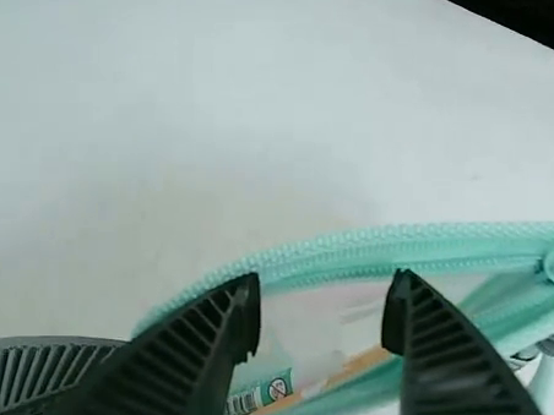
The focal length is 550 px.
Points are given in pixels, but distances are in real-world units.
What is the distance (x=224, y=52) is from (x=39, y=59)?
0.379ft

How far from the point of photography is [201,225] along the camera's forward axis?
0.32m

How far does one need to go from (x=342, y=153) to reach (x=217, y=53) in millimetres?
104

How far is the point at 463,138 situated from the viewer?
0.34 meters

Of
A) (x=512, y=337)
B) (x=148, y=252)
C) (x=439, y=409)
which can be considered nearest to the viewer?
(x=439, y=409)

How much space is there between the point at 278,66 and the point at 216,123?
0.06 metres

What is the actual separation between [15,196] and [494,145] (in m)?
0.28

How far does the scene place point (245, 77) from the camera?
0.35 meters

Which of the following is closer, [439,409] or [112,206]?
[439,409]

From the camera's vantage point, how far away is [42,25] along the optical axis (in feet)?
1.17

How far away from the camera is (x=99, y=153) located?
1.080 feet

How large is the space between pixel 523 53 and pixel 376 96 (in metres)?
0.10

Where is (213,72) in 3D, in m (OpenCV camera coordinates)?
(-0.040, -0.085, 0.347)

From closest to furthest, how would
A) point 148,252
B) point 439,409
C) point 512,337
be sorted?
1. point 439,409
2. point 512,337
3. point 148,252

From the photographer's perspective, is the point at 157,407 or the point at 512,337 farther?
the point at 512,337

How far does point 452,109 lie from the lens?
1.119 feet

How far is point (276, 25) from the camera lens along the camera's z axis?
35.9 centimetres

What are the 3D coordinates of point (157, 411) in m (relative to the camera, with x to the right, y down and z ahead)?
(-0.019, 0.033, 0.089)

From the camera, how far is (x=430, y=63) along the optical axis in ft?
1.15

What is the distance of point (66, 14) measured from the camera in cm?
36.1

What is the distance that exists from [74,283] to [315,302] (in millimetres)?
132

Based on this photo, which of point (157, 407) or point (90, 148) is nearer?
point (157, 407)

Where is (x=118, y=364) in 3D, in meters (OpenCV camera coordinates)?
(-0.028, 0.028, 0.098)
